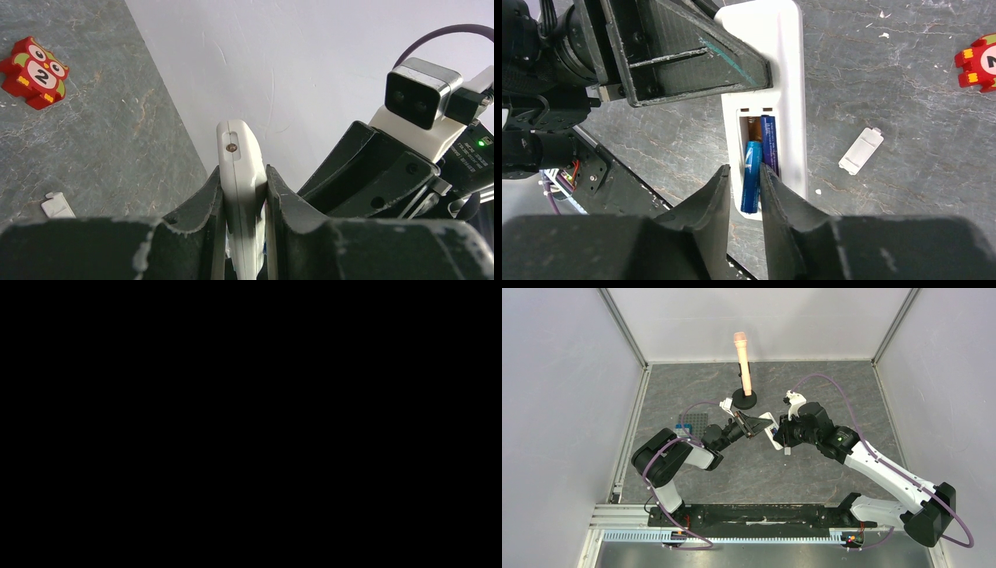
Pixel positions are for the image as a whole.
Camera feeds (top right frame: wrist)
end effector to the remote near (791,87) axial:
0.024 meters
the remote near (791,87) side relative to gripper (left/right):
right
